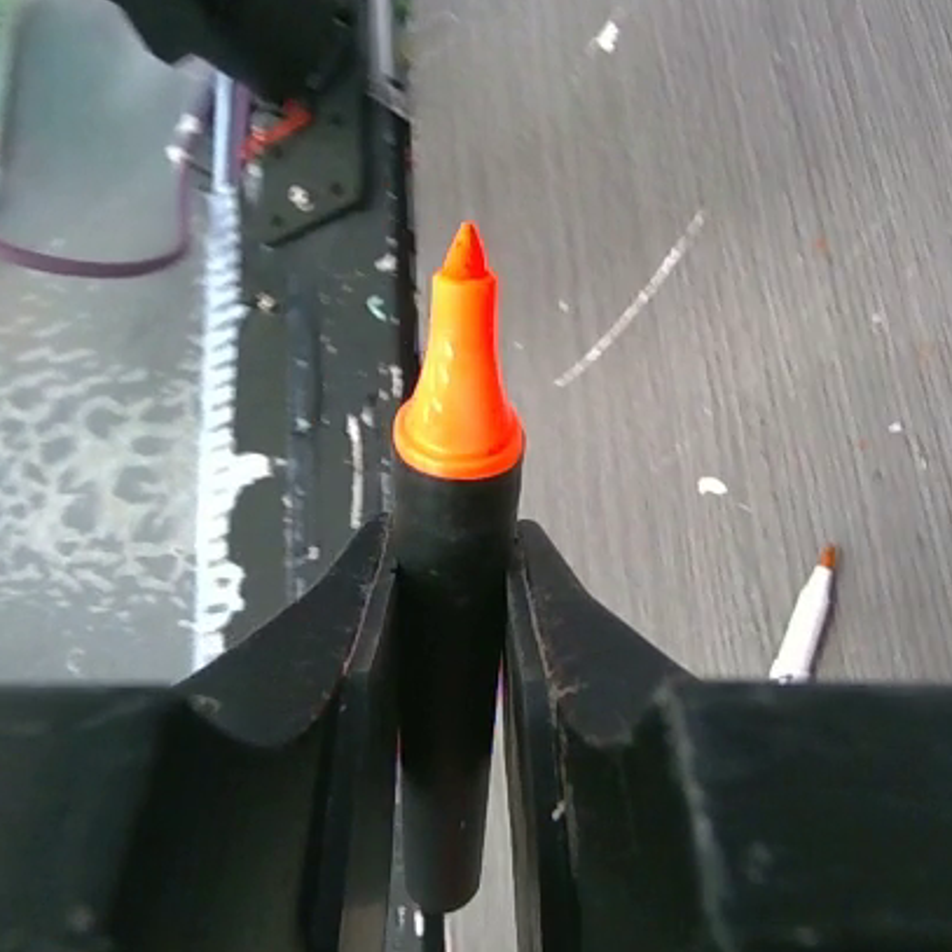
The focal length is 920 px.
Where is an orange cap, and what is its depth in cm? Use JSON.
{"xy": [457, 429], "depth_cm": 10.5}
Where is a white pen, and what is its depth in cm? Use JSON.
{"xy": [798, 632], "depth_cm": 26.0}
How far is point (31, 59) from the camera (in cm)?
69.5
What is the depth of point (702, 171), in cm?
32.3
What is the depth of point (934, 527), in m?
0.252
